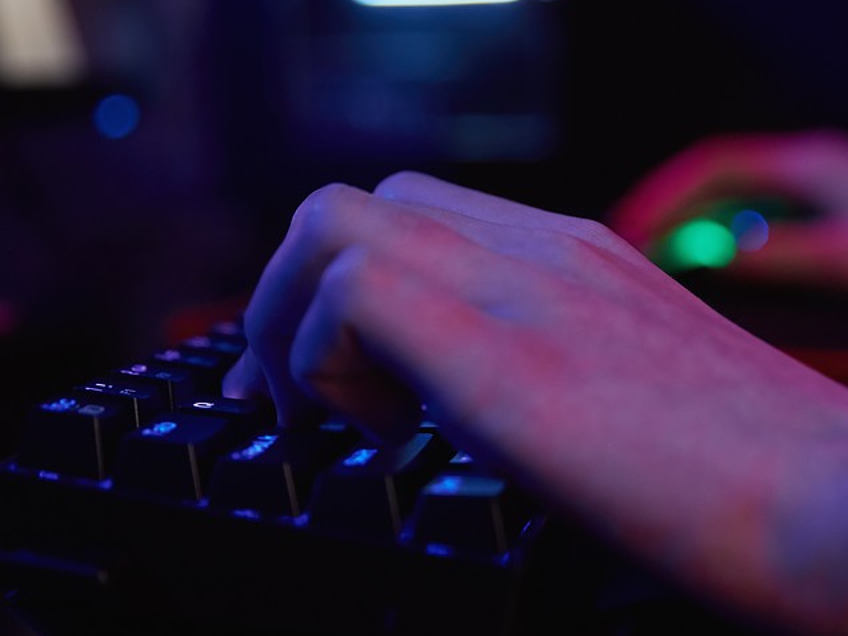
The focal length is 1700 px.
Give the depth of the keycap @ 275,470 relative to the camera. -> 0.231 m.
Tell me the distance from the viewpoint to pixel 556,415. -> 0.228 m.
Find the distance between pixel 84,551 and the camera. -> 0.234 m.
More than 0.6 m between the camera and pixel 476,458? -> No.
